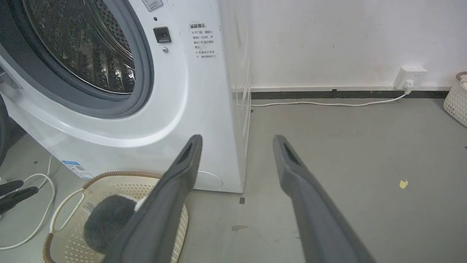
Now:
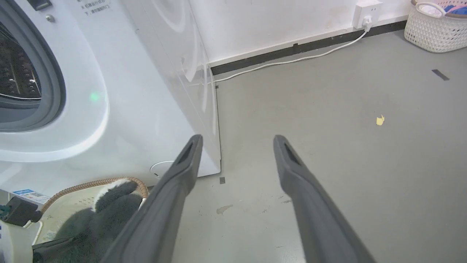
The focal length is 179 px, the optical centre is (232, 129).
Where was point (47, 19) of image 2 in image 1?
[163, 49]
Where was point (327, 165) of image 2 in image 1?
[345, 213]
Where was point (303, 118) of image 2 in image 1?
[328, 162]
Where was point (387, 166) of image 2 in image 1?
[403, 229]
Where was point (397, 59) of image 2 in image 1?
[432, 127]
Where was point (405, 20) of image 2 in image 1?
[446, 91]
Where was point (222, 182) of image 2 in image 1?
[241, 202]
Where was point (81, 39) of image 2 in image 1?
[181, 69]
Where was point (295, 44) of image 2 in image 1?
[334, 90]
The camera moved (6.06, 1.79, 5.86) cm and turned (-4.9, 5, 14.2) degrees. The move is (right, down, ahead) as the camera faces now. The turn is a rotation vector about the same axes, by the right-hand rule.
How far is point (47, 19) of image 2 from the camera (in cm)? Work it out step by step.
Match in image 1: (163, 49)
Lens distortion: too large to triangulate
Depth: about 20.3 cm
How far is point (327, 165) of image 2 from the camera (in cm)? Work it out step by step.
Match in image 1: (345, 213)
Lens distortion: small
With the camera's turn undone = (345, 213) rotated by (4.9, -5, -14.2) degrees = (335, 166)
Parallax in x = 335 - 327 = 8 px, too small to triangulate
Depth: about 49.1 cm
